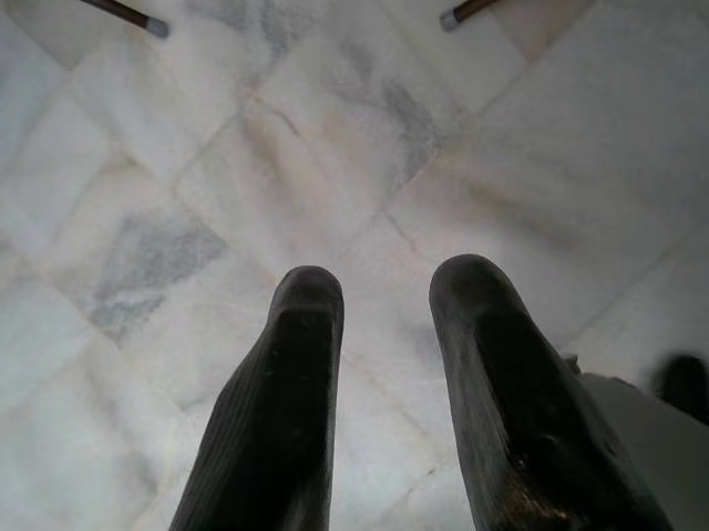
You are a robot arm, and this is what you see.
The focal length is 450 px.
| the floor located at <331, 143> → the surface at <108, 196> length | 380 millimetres |
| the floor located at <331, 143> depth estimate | 684 millimetres |
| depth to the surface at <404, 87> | 672 millimetres |
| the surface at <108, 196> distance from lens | 742 millimetres |
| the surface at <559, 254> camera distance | 636 millimetres |
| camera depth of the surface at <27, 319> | 762 millimetres |
